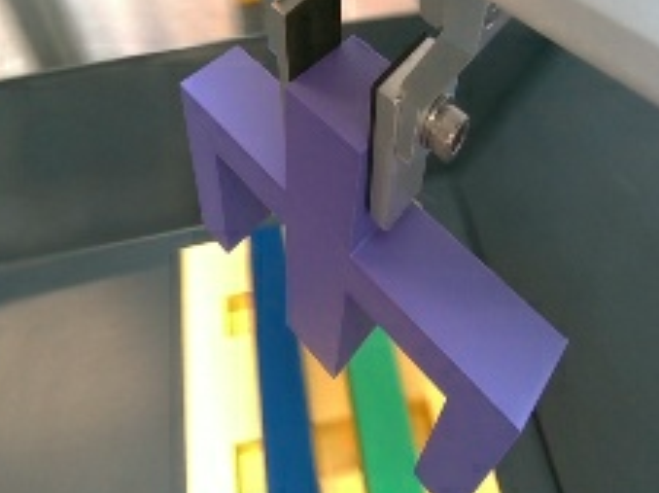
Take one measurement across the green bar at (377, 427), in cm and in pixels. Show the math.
True size: about 3.6 cm
Edge pixels: (360, 430), (409, 422)
Size in pixels = sqrt((409 - 360)^2 + (430 - 422)^2) = 50 px
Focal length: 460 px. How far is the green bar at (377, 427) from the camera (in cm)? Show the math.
Distance from the camera = focal length * true size / size in pixels = 460 * 3.6 / 50 = 33.1 cm
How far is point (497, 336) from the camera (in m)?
0.139
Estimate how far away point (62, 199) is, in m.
0.458
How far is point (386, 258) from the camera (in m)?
0.151
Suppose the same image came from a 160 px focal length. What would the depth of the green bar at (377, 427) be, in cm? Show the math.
Distance from the camera = focal length * true size / size in pixels = 160 * 3.6 / 50 = 11.5 cm
